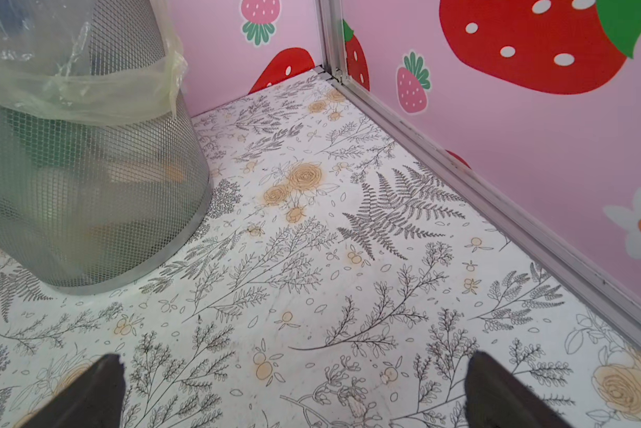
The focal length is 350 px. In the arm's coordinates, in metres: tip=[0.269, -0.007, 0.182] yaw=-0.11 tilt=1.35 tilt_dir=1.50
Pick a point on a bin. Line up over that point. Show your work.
Bin: at (60, 205)
Spot straight below the gripper: below the picture
Gap right in the picture ≈ -0.201 m
Gap up in the picture ≈ 0.158 m
Picture right, in the arm's axes = (cos(yaw), sin(yaw)) = (cos(-0.11), sin(-0.11)) = (0.994, -0.110)
Picture up, in the arm's axes = (-sin(yaw), cos(yaw)) = (0.110, 0.994)
Move = gap right × picture right + gap up × picture up = -0.201 × (0.994, -0.110) + 0.158 × (0.110, 0.994) = (-0.182, 0.179) m
Goal = tip + move = (0.269, -0.007) + (-0.182, 0.179) = (0.087, 0.172) m
Length of the move = √((-0.182)² + 0.179²) = 0.255 m
Lined up to begin with (within 0.02 m)? 0.255 ≥ 0.02, so no
